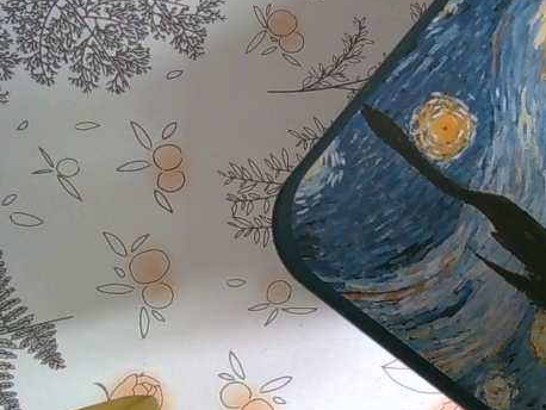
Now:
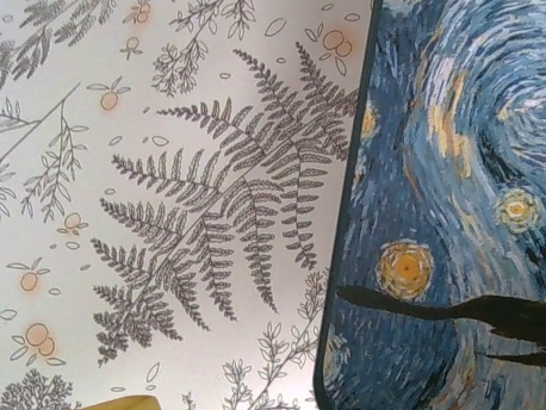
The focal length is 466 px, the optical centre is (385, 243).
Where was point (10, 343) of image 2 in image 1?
out of view
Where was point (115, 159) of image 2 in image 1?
out of view
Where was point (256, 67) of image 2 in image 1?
out of view
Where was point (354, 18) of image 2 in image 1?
out of view
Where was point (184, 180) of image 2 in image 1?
out of view
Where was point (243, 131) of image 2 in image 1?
out of view
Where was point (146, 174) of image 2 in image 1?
out of view
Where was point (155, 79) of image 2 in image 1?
out of view
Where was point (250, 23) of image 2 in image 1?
out of view
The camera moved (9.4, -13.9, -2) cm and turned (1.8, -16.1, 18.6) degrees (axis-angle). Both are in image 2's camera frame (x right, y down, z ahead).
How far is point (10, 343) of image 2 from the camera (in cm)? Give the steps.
Same point in image 1: out of view, so can't triangulate
Estimated depth ≈ 20.6 cm
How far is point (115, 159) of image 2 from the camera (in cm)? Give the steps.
Same point in image 1: out of view, so can't triangulate
Estimated depth ≈ 20.5 cm
